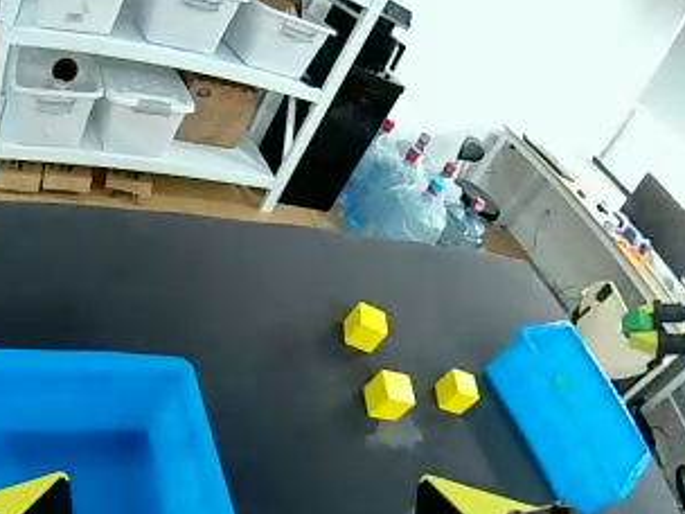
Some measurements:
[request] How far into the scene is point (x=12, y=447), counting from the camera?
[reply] 208 mm
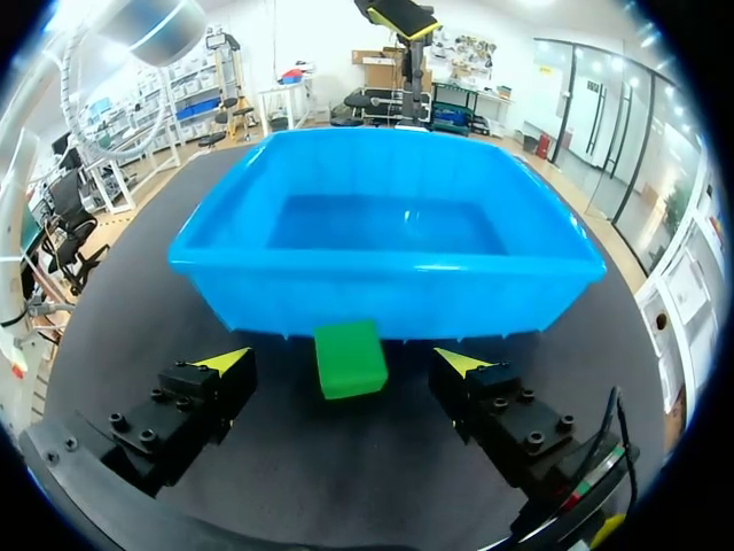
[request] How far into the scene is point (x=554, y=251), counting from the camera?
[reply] 120 mm
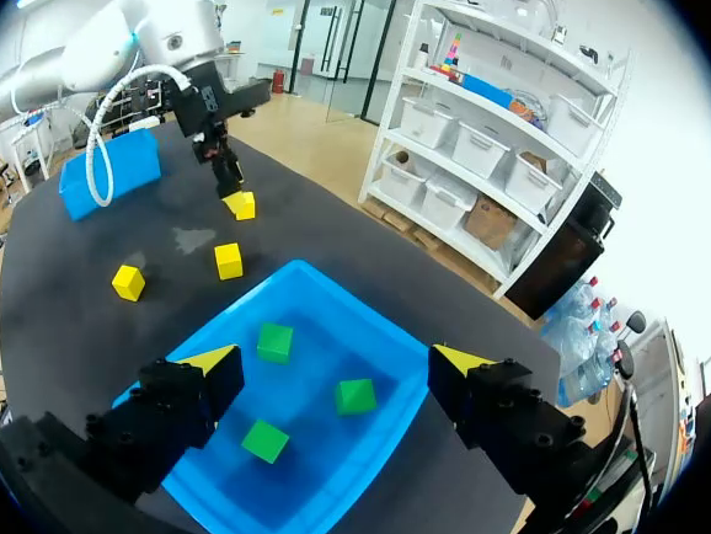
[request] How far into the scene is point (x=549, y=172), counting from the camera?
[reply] 1024 mm
